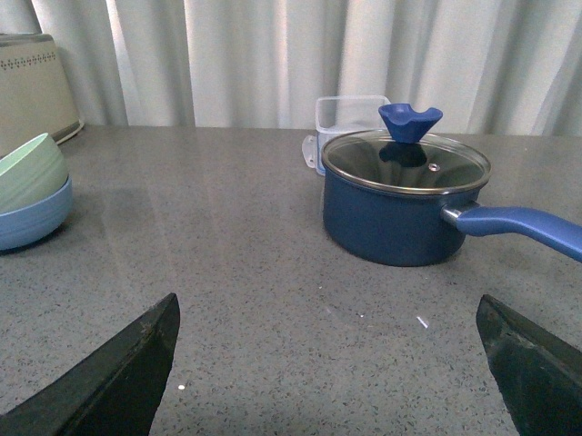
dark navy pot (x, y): [400, 199]
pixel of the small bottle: No small bottle in this image.
